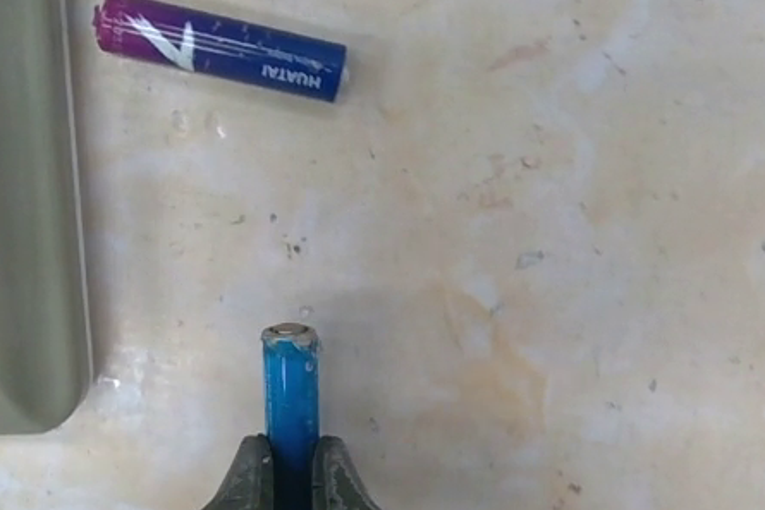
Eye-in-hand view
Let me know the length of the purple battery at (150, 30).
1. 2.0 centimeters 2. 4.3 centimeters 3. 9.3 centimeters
2
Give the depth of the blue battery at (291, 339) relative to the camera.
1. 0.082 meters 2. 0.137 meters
2
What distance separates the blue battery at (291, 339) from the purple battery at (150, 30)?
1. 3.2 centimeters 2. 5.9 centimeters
2
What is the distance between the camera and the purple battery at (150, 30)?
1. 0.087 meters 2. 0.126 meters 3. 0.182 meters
2
